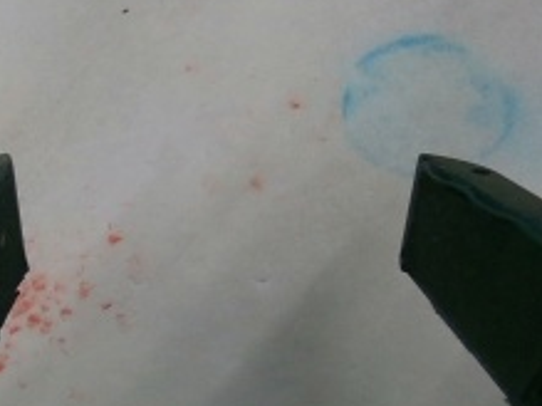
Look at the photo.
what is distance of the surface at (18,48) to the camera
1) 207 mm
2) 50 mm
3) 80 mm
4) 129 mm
1
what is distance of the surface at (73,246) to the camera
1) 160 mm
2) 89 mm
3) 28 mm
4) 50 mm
1
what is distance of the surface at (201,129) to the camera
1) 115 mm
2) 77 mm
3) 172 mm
3
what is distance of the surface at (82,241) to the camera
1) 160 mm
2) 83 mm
1
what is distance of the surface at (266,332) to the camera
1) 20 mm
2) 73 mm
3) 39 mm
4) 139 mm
4
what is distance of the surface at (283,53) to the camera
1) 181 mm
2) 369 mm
1
